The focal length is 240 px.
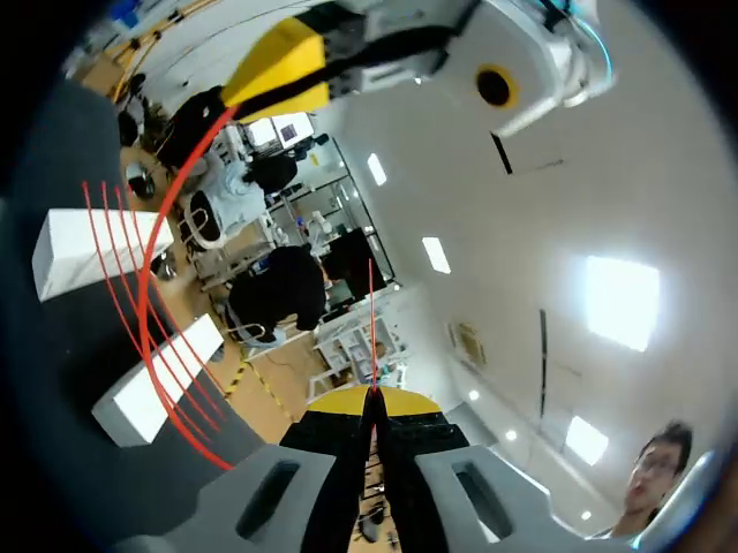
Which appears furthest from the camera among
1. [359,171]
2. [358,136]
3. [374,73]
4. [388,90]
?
[359,171]

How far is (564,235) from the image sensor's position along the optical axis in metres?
1.352

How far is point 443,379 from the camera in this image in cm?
535.4

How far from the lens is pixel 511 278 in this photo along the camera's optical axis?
2.242m

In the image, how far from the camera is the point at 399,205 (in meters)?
4.395

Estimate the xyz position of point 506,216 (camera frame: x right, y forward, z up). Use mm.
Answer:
(1186, 1908, 591)

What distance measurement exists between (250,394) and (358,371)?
64.12 inches

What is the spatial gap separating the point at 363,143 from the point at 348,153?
84.0 cm

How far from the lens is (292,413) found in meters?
2.222

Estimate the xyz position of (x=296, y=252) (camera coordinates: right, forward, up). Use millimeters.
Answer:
(-496, 1483, 182)

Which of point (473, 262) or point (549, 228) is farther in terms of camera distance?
point (473, 262)

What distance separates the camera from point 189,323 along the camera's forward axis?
1338 mm

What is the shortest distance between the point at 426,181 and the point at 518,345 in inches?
95.38

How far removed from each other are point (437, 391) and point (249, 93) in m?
6.155

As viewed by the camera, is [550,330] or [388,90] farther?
[388,90]

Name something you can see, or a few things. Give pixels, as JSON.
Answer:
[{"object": "thin red strand", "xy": [371, 330]}, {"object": "blocks", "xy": [85, 247]}]

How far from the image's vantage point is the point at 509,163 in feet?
5.100

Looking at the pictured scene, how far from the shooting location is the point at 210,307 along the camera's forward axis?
1.704 meters
